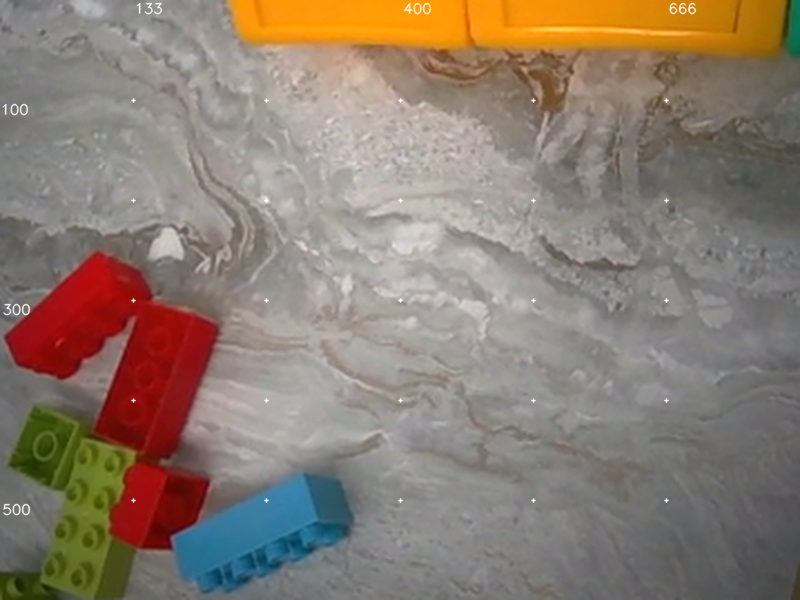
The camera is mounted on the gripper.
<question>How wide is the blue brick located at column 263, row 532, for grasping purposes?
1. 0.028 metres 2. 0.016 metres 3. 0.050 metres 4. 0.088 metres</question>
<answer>1</answer>
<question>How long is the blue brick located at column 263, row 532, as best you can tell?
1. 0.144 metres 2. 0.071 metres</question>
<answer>2</answer>
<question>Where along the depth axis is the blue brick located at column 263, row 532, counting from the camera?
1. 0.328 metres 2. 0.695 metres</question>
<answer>1</answer>
